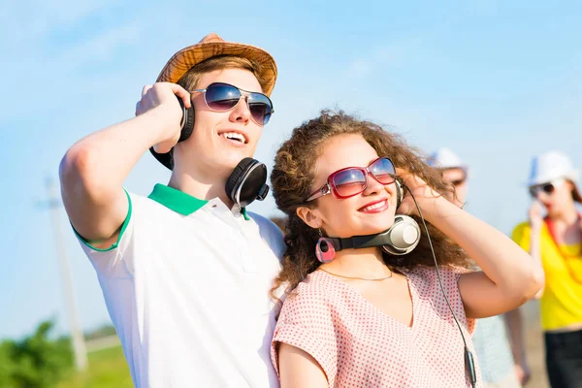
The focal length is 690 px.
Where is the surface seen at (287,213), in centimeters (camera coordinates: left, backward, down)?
(2, -319, 9)

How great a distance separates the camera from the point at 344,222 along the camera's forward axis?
2.89 m

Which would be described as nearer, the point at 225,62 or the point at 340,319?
the point at 340,319

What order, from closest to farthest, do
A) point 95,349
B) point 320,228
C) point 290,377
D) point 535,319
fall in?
point 290,377
point 320,228
point 535,319
point 95,349

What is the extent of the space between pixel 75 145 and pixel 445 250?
173 cm

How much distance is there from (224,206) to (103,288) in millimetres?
621

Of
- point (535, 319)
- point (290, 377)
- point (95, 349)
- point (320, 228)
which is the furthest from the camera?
point (95, 349)

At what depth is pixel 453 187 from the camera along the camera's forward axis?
3.38 m

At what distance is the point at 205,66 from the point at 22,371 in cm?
2335

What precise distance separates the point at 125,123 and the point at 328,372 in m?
1.15

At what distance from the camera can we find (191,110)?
3.02m

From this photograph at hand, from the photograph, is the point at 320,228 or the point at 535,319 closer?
the point at 320,228

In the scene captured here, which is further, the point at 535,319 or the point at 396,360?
the point at 535,319

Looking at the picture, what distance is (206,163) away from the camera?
3.01 metres

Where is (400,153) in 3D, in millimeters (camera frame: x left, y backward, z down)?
(-499, -3146, -184)

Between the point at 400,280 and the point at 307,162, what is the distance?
2.12 ft

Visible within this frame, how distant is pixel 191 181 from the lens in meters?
3.02

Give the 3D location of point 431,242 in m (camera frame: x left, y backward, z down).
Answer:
(-0.61, -3.01, 0.21)

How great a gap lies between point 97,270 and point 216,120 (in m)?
0.87

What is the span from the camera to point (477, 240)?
2.86 meters

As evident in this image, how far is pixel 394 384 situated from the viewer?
2.48 metres

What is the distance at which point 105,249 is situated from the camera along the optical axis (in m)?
2.38

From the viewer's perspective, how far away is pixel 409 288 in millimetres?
2912
